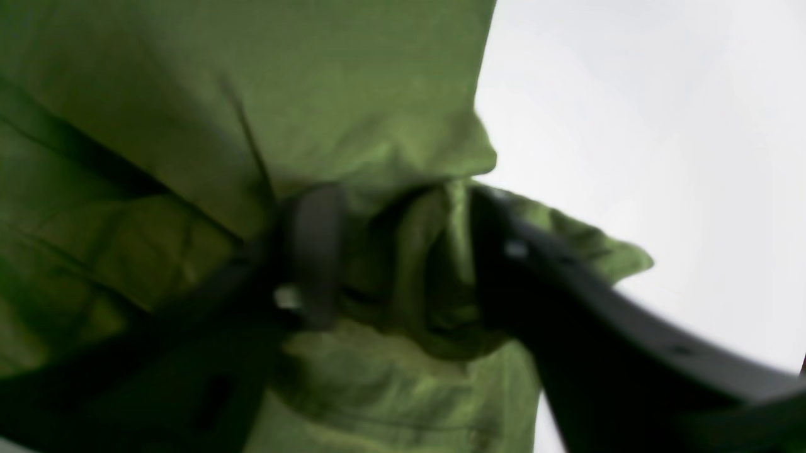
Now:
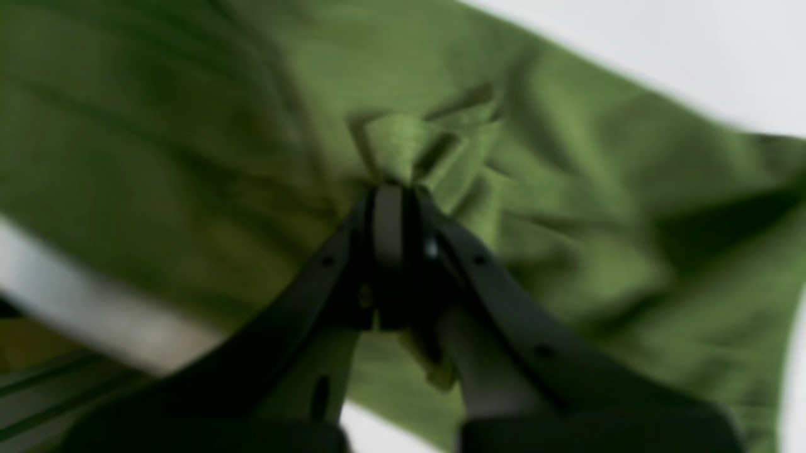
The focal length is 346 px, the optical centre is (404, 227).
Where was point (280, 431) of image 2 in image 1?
on the gripper
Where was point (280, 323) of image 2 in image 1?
on the gripper
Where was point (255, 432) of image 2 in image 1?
on the gripper
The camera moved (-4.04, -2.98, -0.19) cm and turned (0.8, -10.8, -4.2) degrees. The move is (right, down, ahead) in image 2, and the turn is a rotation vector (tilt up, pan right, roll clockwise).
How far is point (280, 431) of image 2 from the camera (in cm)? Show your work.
Same point in image 1: it moves with the camera, so can't triangulate
Depth by eye ≈ 4.1 cm
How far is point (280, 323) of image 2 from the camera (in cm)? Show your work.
Same point in image 1: it moves with the camera, so can't triangulate
Depth by eye ≈ 6.4 cm
